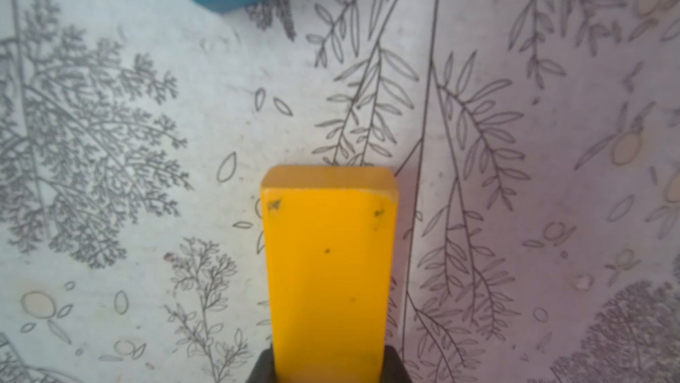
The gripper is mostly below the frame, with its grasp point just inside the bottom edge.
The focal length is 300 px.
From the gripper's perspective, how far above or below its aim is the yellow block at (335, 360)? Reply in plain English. About 17 millimetres up.
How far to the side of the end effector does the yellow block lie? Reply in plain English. Approximately 2 millimetres right.
